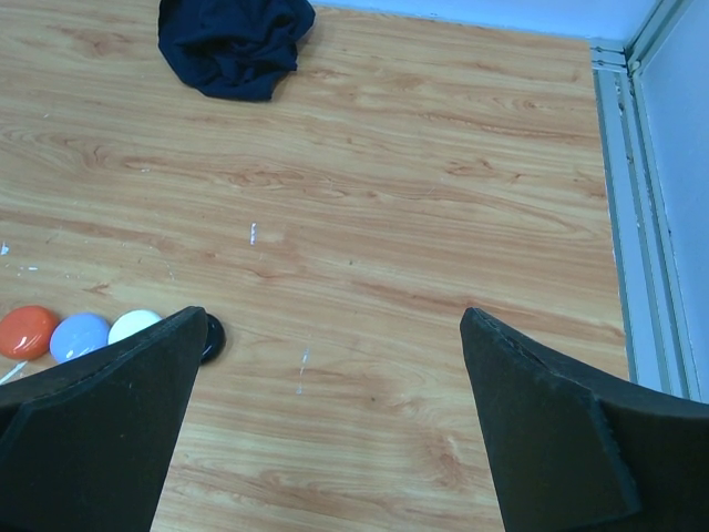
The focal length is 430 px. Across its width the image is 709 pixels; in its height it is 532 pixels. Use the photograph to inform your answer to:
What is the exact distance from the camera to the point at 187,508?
33.1 centimetres

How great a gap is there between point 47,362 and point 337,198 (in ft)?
1.038

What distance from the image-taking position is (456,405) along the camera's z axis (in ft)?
1.222

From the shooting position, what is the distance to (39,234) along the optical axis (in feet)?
1.462

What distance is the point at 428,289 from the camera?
42.5 cm

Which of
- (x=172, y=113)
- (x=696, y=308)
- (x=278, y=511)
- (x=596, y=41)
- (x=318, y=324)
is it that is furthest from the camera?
(x=596, y=41)

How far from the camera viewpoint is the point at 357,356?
391 millimetres

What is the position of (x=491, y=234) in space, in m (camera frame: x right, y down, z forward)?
(0.149, -0.030, 0.457)

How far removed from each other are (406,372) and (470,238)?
0.161m

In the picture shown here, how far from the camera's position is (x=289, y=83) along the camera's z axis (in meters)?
0.561

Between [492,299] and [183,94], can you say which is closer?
[492,299]

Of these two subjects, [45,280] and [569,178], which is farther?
[569,178]

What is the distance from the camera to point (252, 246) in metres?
0.444

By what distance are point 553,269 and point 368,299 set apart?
0.193 m

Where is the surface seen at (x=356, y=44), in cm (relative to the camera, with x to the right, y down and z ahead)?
(0.7, -30.7, 60.3)

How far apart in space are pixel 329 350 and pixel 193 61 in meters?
0.398

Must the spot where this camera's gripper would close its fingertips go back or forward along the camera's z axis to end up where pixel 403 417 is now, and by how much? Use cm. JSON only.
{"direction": "forward", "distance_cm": 21.8}

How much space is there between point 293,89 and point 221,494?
0.464 metres

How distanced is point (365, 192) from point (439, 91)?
0.636 ft

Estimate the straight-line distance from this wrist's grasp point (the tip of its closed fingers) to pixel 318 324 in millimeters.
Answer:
260

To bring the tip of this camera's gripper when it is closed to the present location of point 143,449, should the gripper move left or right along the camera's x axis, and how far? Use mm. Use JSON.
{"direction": "left", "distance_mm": 45}

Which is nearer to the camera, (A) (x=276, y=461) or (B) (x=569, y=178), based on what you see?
(A) (x=276, y=461)

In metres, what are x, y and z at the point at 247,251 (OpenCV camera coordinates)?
(-0.106, -0.012, 0.441)

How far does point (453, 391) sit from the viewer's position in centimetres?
37.8

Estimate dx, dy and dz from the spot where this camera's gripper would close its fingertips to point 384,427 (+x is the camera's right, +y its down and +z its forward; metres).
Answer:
(0.035, 0.119, 0.214)

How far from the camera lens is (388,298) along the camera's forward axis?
419 millimetres

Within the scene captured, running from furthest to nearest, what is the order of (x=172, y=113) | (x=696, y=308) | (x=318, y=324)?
(x=172, y=113) → (x=696, y=308) → (x=318, y=324)
